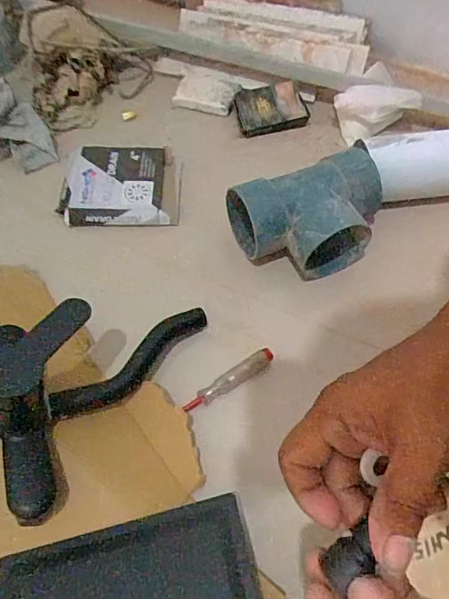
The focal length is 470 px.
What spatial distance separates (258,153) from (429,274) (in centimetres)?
27.2

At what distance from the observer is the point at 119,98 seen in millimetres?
666

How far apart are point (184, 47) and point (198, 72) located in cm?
4.5

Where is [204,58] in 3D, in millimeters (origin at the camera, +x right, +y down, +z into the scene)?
(-30, -353, 687)

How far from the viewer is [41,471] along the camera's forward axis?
37.5cm

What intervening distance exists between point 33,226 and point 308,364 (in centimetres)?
35.0

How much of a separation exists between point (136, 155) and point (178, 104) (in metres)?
0.12

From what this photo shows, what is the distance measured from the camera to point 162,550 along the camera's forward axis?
363mm

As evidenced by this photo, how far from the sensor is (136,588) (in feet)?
1.14

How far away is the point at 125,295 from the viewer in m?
0.51

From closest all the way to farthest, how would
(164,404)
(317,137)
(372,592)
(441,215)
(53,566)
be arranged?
1. (372,592)
2. (53,566)
3. (164,404)
4. (441,215)
5. (317,137)

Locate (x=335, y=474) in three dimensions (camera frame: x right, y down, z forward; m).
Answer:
(0.063, 0.099, 0.265)

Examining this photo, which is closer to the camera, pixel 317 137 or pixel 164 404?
pixel 164 404

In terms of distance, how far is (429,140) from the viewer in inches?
21.05

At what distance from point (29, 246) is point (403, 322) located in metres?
0.42

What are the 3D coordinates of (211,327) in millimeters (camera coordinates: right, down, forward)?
(-14, 30, 500)

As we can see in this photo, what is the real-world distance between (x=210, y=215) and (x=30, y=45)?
1.163ft

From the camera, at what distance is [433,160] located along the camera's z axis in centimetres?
53.2

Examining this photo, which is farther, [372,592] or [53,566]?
[53,566]

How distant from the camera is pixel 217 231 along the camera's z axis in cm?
56.7

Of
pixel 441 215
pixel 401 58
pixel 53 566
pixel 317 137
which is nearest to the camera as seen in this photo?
pixel 53 566

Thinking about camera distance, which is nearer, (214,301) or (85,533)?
(85,533)

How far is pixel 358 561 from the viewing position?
0.776 ft
